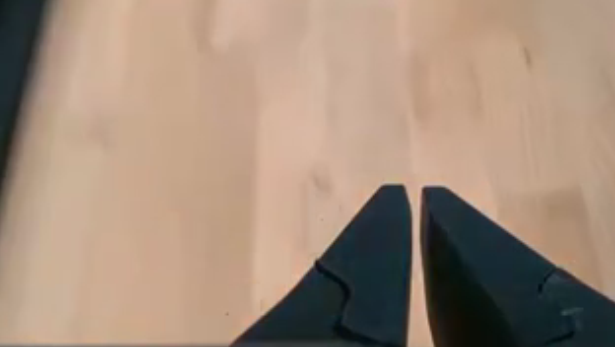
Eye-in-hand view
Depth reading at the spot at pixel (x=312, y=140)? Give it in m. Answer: 0.389 meters or so.
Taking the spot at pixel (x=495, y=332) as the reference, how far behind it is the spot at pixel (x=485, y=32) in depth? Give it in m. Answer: Approximately 0.332 meters.
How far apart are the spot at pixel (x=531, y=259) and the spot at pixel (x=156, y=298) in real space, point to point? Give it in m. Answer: ~0.313 meters
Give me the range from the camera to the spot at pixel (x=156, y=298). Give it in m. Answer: The depth is 0.365 meters.
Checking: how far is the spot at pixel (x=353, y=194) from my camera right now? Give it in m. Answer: The camera is 0.370 meters from the spot at pixel (x=353, y=194).
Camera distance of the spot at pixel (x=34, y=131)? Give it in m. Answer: Looks like 0.425 meters.
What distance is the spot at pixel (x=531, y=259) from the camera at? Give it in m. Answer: Approximately 0.077 meters.
